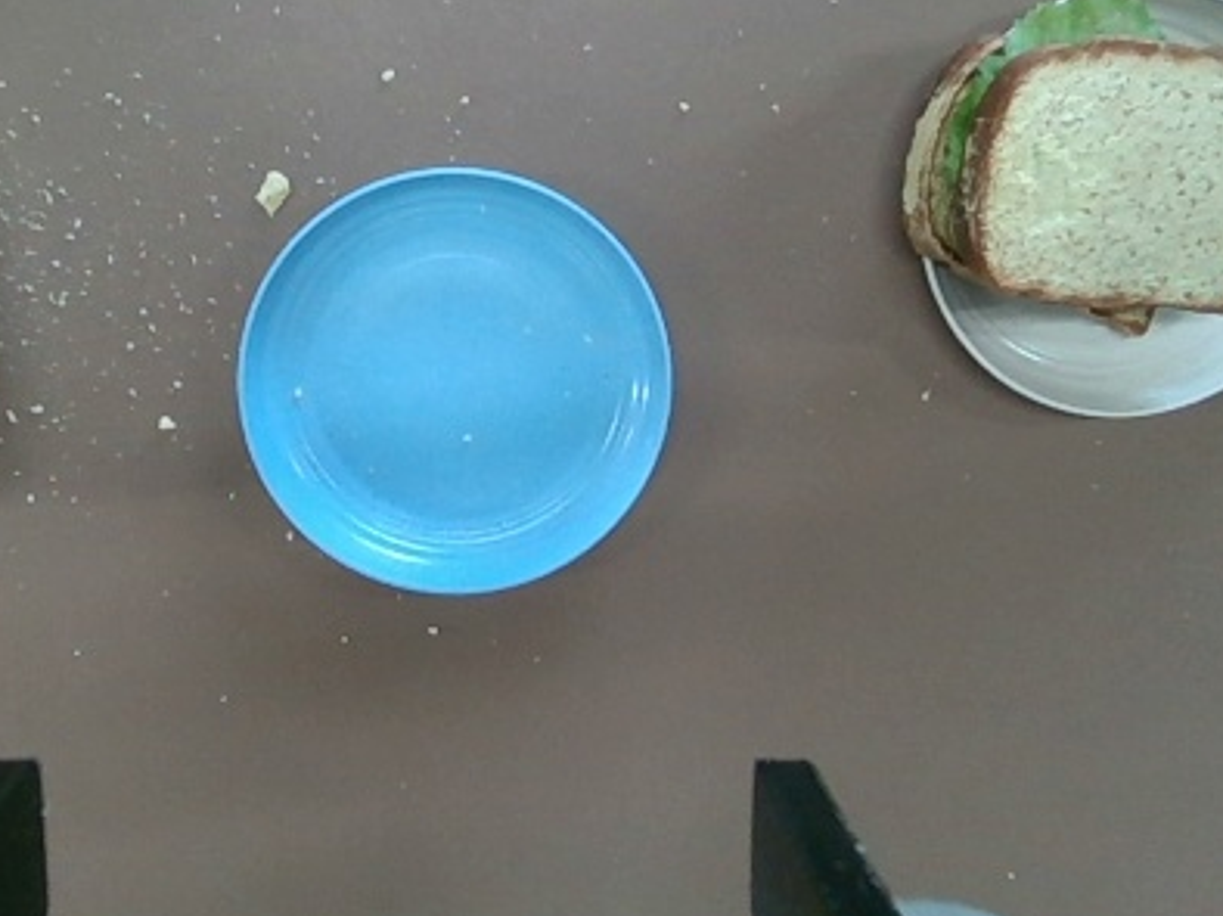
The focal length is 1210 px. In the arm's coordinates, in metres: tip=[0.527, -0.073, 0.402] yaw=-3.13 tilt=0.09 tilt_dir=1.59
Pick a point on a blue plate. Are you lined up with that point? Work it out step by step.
Blue plate: at (457, 340)
Spot straight below the gripper: (456, 314)
Offset right in the picture ≈ 0.001 m
Offset up in the picture ≈ -0.013 m
Picture right, in the arm's axes = (cos(yaw), sin(yaw)) = (cos(-3.13), sin(-3.13)) = (-1.000, -0.012)
Picture up, in the arm's axes = (-sin(yaw), cos(yaw)) = (0.012, -1.000)
Move = offset right × picture right + offset up × picture up = 0.001 × (-1.000, -0.012) + (-0.013) × (0.012, -1.000) = (-0.001, 0.013) m
Goal = tip + move = (0.527, -0.073) + (-0.001, 0.013) = (0.526, -0.060) m
Distance to move = √((-0.001)² + 0.013²) = 0.013 m
Lined up (within 0.02 m)? 0.013 < 0.02, so yes
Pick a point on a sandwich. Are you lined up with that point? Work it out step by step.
Sandwich: at (1094, 159)
Spot straight below the gripper: (456, 314)
Offset right in the picture ≈ 0.258 m
Offset up in the picture ≈ 0.070 m
Picture right, in the arm's axes = (cos(yaw), sin(yaw)) = (cos(-3.13), sin(-3.13)) = (-1.000, -0.012)
Picture up, in the arm's axes = (-sin(yaw), cos(yaw)) = (0.012, -1.000)
Move = offset right × picture right + offset up × picture up = 0.258 × (-1.000, -0.012) + 0.070 × (0.012, -1.000) = (-0.257, -0.073) m
Goal = tip + move = (0.527, -0.073) + (-0.257, -0.073) = (0.270, -0.146) m
Distance to move = √((-0.257)² + (-0.073)²) = 0.267 m
Lined up (within 0.02 m)? 0.267 ≥ 0.02, so no
